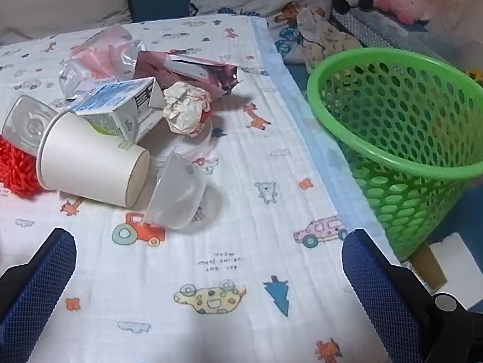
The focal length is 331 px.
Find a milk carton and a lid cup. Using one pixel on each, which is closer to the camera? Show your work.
Milk carton: pixel (121, 109), depth ≈ 28.4 cm
Lid cup: pixel (177, 193), depth ≈ 23.4 cm
Comparison: 23.4 < 28.4
Closer to the camera: lid cup
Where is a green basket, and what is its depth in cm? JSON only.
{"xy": [410, 135], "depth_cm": 48.0}
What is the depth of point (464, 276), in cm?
46.1
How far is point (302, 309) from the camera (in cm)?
20.1
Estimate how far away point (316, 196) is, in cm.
28.2
